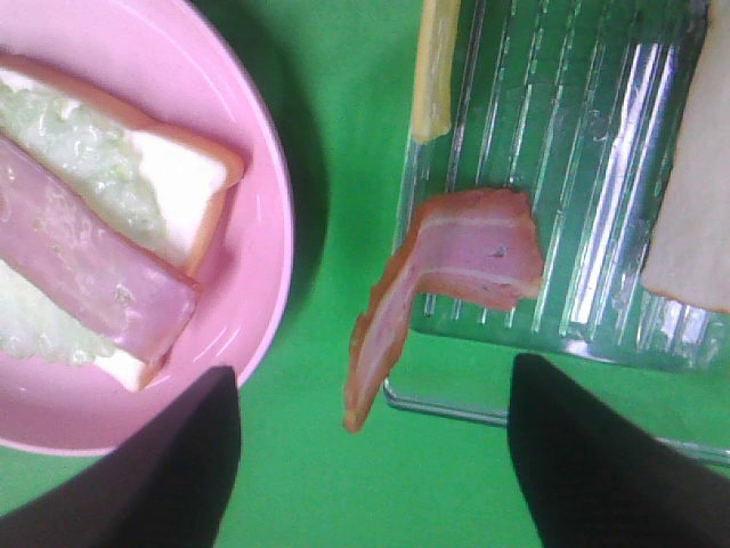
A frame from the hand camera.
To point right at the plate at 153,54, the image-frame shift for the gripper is up.
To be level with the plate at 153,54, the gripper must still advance 13.3 centimeters.
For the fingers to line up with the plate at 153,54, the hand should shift 7.8 centimeters left.
